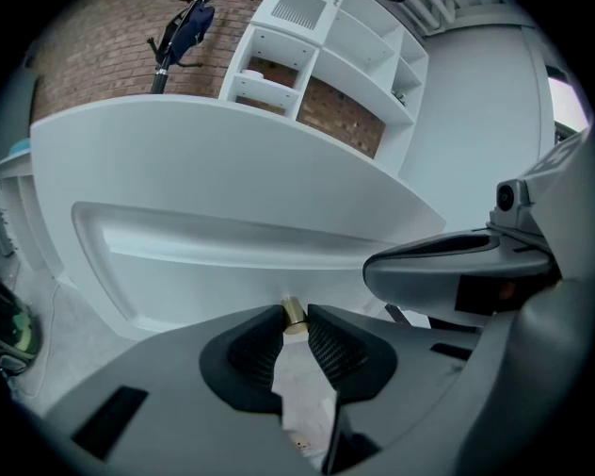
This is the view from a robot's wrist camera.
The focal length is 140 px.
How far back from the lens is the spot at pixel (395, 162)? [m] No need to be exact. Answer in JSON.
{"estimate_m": 0.76}

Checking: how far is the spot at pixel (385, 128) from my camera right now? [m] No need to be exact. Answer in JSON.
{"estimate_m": 0.79}

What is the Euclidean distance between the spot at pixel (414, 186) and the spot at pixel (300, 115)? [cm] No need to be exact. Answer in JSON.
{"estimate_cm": 100}

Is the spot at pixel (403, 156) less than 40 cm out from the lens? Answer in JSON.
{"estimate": false}

